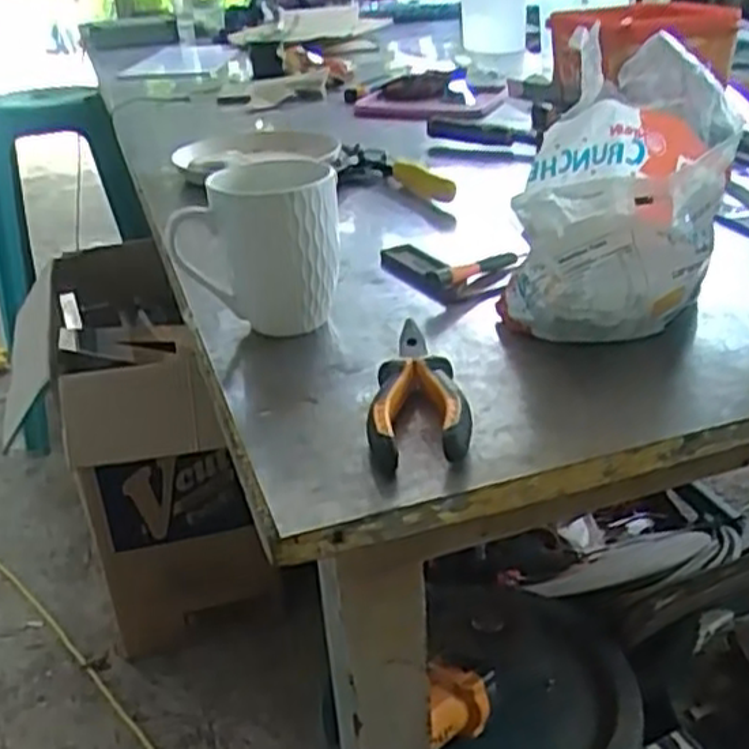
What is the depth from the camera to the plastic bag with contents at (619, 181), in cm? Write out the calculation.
Edges: (660, 30), (584, 342)
Real size across the line of sight ≈ 19.5 cm
Size in the image = √((660 − 584)² + (342 − 30)²) = 321 px
Focal length ≈ 900 px
Distance = focal length × real size / size in the image = 900 × 19.5 / 321 = 54.7 cm
